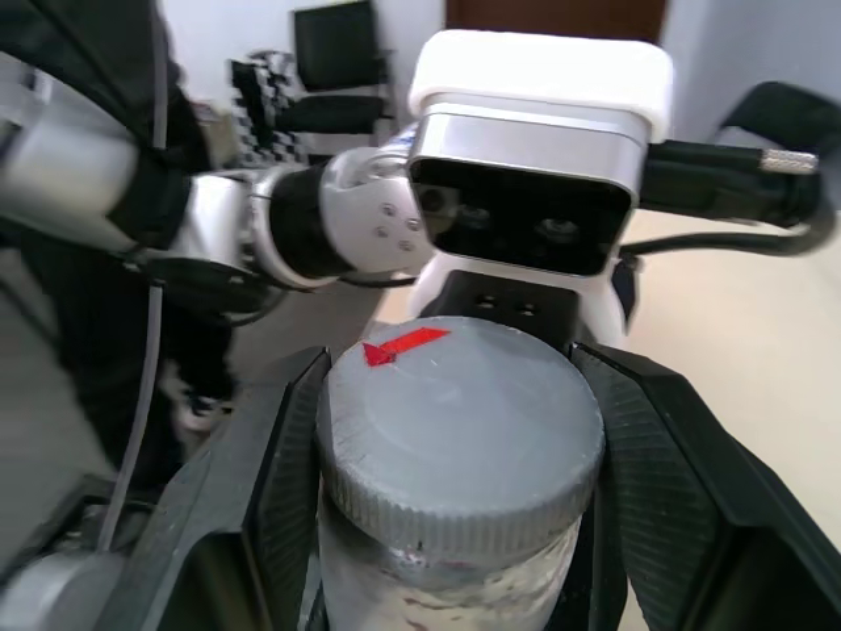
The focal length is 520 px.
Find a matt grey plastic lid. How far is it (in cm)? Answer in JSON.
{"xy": [457, 421], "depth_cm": 8.1}
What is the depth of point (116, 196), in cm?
25.4
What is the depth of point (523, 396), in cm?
8.6
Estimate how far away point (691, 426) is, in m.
0.067
